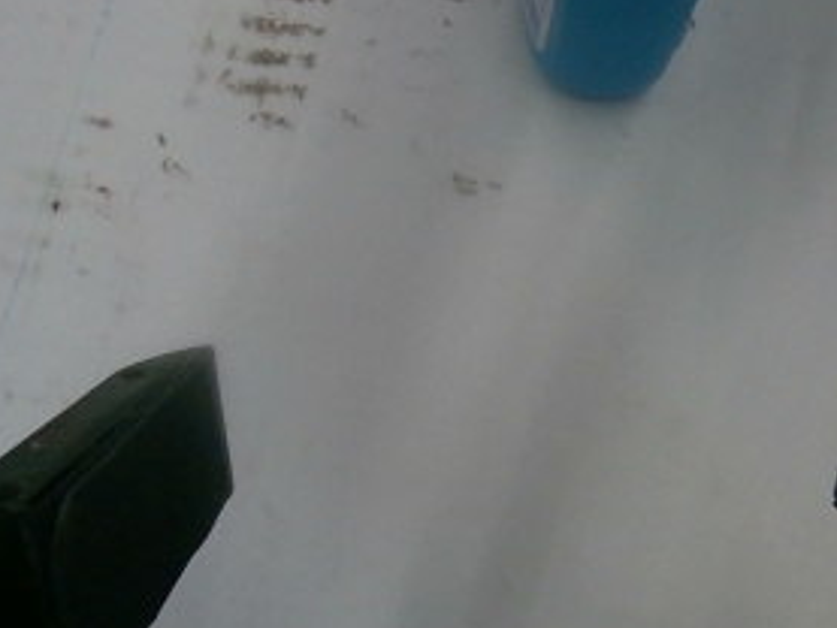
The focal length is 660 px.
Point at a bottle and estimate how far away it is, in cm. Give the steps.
Location: (605, 31)
Endpoints: (533, 43), (678, 43)
Apparent size = 678 - 533 = 145 px
True size ≈ 4.1 cm
Distance = focal length × true size / apparent size = 660 × 4.1 / 145 = 18.7 cm
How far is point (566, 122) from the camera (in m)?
0.212
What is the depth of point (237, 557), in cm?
20.2
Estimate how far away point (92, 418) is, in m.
0.073
